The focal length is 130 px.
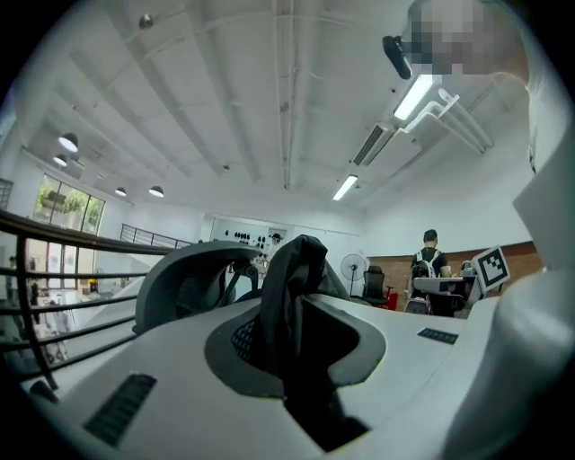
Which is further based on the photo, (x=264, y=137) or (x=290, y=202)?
(x=290, y=202)

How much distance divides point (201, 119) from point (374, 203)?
5.28 m

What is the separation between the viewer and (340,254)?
4127 millimetres

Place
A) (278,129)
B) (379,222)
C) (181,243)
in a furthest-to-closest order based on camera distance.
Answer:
(181,243), (379,222), (278,129)

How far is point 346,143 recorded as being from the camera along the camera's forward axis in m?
2.35

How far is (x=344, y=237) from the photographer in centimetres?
425.0

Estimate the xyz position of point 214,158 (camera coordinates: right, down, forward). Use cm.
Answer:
(-234.8, -222.0, 369.2)

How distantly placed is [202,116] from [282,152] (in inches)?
79.85

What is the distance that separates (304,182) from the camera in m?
4.21

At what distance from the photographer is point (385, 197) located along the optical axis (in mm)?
3375

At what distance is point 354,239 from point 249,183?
415.3 centimetres

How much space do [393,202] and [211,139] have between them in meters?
5.07

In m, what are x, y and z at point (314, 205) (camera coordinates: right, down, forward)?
(0.853, -0.799, 4.514)

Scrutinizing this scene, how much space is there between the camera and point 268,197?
4.62 metres

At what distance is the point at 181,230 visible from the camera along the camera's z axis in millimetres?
4366

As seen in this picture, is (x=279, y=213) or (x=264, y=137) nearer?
(x=264, y=137)

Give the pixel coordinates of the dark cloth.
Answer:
(289, 278)

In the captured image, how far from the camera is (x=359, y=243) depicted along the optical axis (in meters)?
4.19
